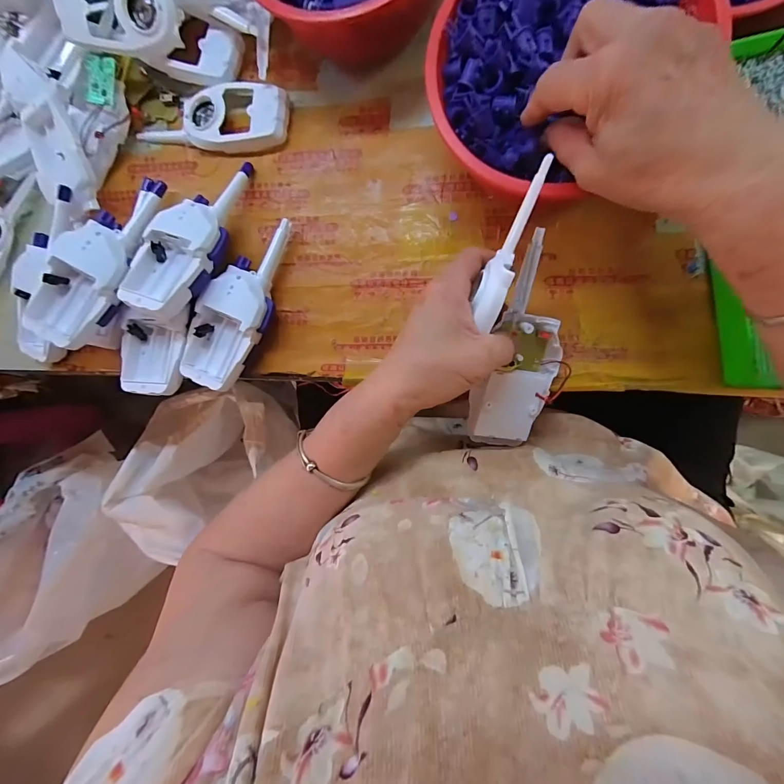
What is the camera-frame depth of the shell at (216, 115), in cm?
36.1
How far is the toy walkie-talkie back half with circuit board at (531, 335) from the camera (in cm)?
29.1
